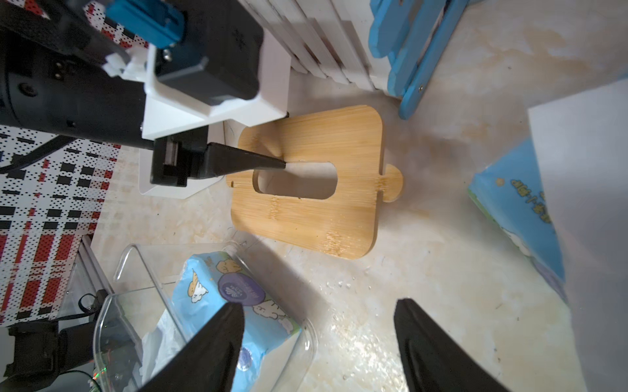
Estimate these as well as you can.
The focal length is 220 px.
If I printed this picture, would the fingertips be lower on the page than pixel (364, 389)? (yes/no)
No.

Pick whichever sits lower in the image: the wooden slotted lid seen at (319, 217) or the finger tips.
The finger tips are lower in the image.

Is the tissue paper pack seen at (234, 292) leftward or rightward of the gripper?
My answer: left.

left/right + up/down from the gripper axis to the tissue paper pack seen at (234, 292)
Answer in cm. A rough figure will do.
Shift 8 cm left and 9 cm down.

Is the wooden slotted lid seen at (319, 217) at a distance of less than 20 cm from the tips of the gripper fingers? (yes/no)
Yes

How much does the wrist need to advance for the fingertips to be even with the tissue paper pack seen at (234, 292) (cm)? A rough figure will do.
9 cm from the fingertips.

